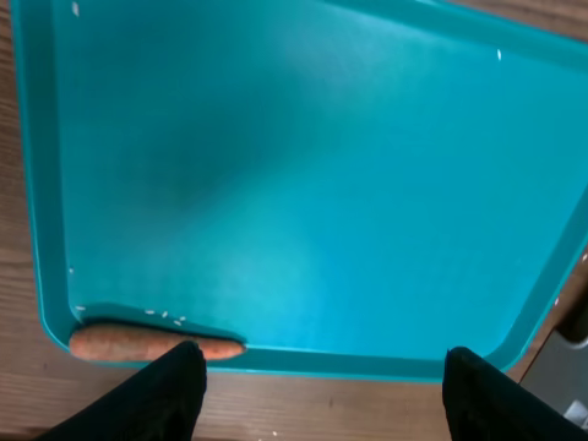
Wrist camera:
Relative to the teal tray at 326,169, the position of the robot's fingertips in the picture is lower.
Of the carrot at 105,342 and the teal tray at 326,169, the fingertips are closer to the teal tray.
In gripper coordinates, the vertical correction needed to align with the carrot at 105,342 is 13.6 cm down.
